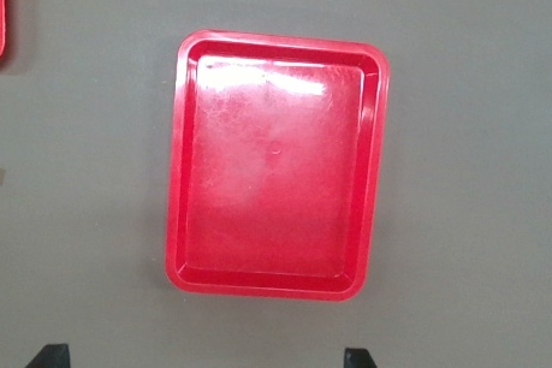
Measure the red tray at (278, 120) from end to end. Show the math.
Real size ≈ 33.0 cm
Edges: (264, 296), (286, 37)
Size in pixels = √((286 − 264)² + (296 − 37)²) = 260 px
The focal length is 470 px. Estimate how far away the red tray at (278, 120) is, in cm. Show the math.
Distance = focal length × real size / size in pixels = 470 × 33.0 / 260 = 59.7 cm
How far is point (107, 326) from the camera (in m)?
0.644
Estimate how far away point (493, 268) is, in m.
0.646
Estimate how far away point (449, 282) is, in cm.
64.7
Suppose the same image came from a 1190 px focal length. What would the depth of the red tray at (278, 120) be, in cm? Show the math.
Distance = focal length × real size / size in pixels = 1190 × 33.0 / 260 = 151.0 cm
